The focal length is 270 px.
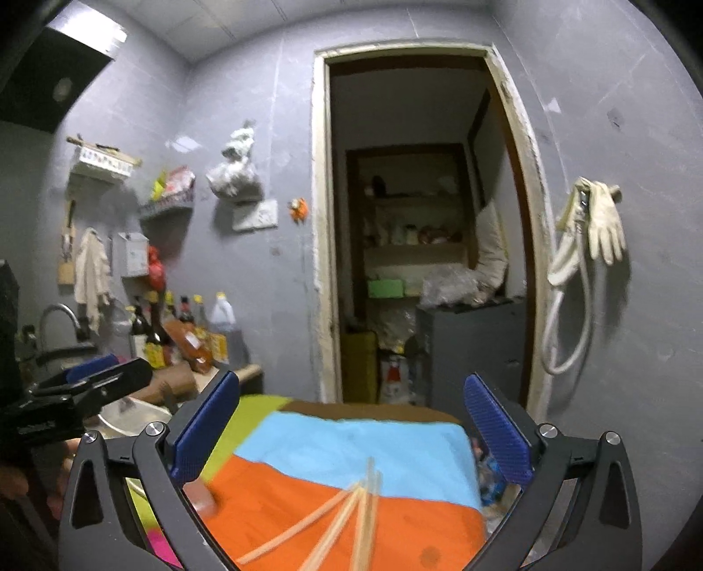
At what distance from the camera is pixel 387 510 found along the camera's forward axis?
9.40 inches

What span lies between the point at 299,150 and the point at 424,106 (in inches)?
46.02

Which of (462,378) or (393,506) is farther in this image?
(462,378)

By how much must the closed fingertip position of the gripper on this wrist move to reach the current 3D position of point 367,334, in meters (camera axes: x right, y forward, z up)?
(0.125, 1.656, -0.238)

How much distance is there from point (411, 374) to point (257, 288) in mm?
1244

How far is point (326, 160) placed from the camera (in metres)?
0.81

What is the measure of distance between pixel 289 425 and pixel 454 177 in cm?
207.0

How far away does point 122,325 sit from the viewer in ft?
2.41

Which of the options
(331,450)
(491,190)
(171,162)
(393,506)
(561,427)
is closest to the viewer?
(393,506)

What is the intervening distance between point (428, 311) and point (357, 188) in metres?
1.25

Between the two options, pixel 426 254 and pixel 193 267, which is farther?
pixel 426 254

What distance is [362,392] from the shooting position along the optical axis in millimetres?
1793

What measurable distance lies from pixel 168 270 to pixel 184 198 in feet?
1.00

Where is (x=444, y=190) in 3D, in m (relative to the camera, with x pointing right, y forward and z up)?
(0.740, 1.888, 0.794)

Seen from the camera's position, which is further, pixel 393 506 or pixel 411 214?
pixel 411 214

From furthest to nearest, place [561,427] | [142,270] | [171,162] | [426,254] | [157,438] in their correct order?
1. [426,254]
2. [171,162]
3. [142,270]
4. [561,427]
5. [157,438]

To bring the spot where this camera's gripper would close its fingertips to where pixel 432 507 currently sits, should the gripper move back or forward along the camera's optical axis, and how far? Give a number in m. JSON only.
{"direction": "forward", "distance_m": 0.103}

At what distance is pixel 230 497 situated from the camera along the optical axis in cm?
25.1

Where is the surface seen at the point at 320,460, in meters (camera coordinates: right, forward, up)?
(-0.042, 0.345, -0.247)

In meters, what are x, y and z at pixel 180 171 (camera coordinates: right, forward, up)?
(-0.675, 0.850, 0.491)

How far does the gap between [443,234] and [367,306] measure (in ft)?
2.64

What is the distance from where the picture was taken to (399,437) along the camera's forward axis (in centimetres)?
39.4

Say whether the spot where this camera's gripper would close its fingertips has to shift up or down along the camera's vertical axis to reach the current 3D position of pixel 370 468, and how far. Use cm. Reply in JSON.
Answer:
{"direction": "down", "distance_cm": 21.1}

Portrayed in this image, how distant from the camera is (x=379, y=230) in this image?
2023 mm

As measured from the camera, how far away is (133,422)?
9.73 inches

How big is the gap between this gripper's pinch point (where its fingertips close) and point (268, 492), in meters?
0.29

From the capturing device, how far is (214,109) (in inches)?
34.34
